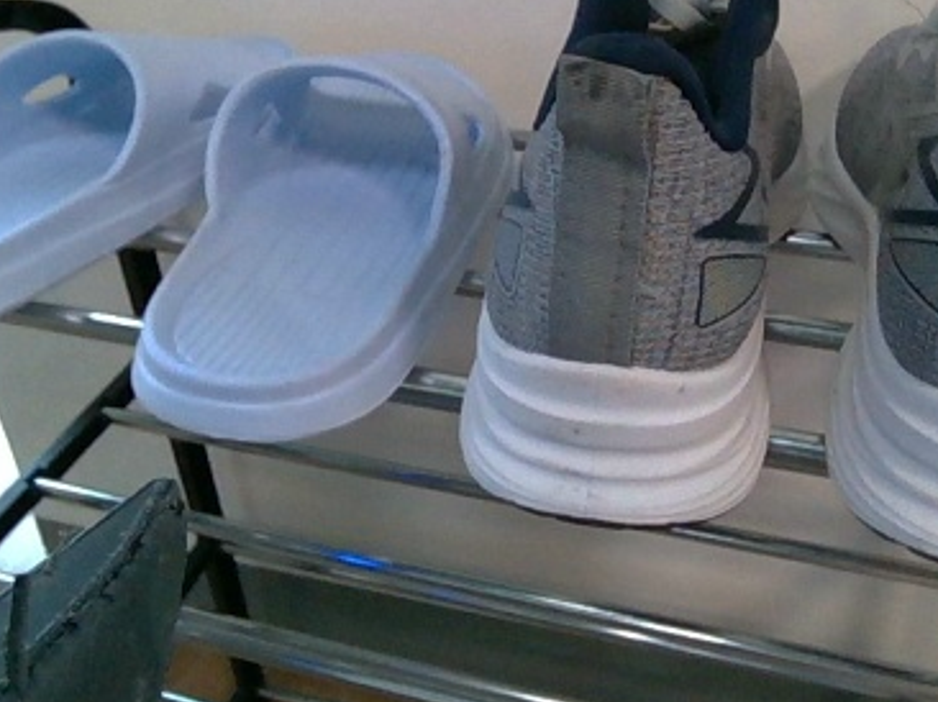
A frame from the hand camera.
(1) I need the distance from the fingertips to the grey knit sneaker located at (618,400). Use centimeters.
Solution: 15.2cm
